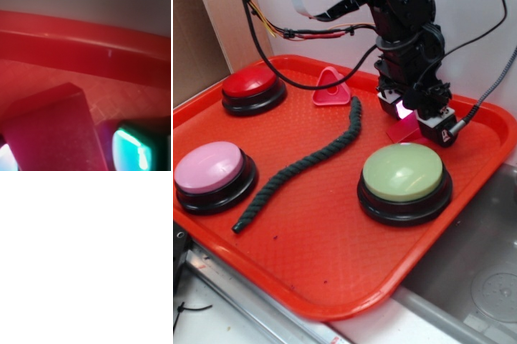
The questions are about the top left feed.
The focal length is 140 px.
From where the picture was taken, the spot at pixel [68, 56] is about 7 cm away.
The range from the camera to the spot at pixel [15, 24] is 7 cm.
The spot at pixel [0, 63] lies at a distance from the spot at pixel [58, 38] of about 4 cm.
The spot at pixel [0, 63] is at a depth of 7 cm.
